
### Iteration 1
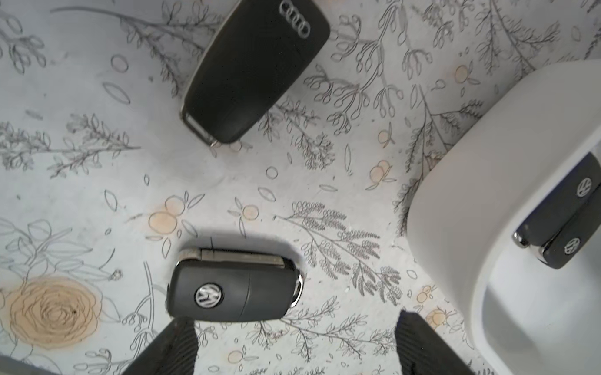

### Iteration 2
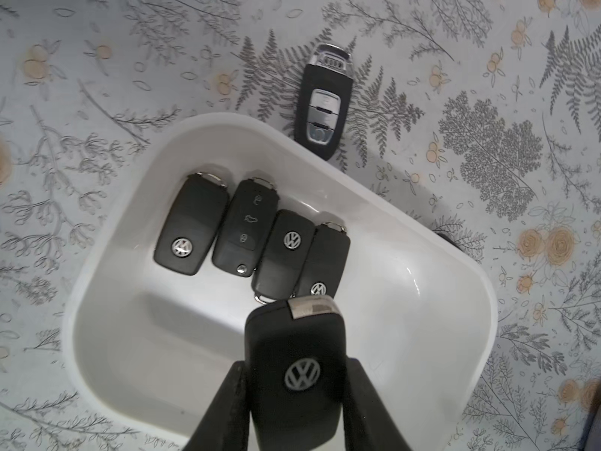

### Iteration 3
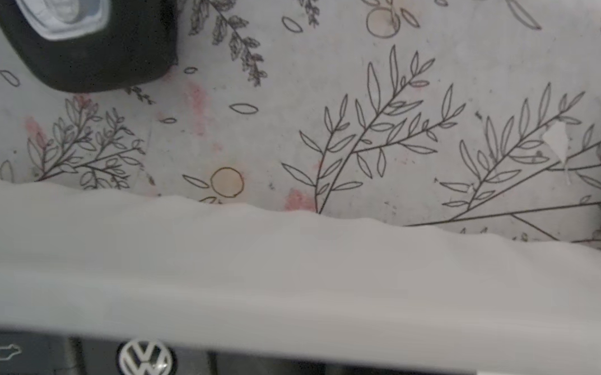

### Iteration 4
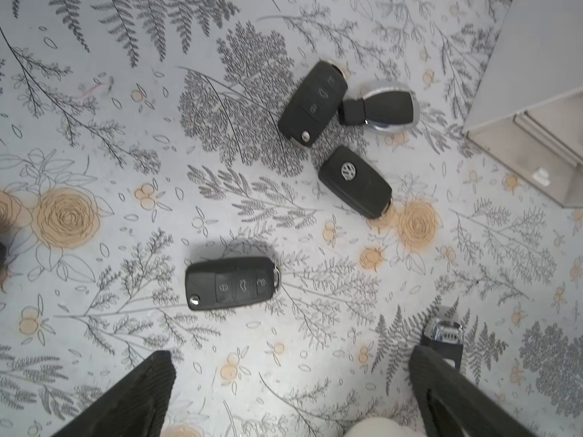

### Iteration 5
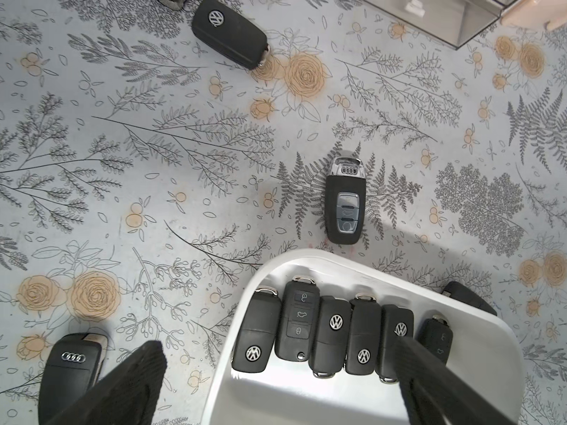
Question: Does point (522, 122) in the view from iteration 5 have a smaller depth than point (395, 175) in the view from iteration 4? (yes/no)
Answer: No.

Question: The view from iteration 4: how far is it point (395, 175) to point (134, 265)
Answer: 0.225 meters.

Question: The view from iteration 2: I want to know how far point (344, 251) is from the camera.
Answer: 0.200 meters.

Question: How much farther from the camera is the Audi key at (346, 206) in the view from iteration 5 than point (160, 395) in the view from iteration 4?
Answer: 0.142 meters.

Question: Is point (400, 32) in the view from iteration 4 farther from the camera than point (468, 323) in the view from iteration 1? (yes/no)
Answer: Yes.

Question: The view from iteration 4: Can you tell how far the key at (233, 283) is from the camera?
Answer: 0.177 meters.

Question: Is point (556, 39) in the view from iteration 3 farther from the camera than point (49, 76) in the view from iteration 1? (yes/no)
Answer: No.

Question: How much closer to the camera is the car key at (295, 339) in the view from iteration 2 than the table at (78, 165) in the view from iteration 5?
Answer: 0.117 meters.

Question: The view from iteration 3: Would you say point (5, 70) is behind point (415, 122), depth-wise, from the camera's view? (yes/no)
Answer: Yes.

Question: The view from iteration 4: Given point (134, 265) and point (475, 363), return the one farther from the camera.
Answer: Point (475, 363).

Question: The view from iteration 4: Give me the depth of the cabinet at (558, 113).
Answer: 0.184 meters.

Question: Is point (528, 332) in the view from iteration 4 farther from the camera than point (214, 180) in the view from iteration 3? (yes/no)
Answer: Yes.

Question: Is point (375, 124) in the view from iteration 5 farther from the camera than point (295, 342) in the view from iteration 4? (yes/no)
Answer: Yes.

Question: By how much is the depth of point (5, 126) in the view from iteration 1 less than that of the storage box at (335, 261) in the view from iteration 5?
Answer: 0.061 meters.

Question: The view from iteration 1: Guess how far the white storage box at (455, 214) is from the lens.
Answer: 0.139 meters.

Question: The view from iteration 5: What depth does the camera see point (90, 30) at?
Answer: 0.197 meters.

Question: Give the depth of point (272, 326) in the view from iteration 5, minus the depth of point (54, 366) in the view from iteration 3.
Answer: 0.097 meters.

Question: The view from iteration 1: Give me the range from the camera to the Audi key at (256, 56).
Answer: 0.109 meters.

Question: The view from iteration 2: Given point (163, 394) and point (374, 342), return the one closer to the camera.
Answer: Point (163, 394).

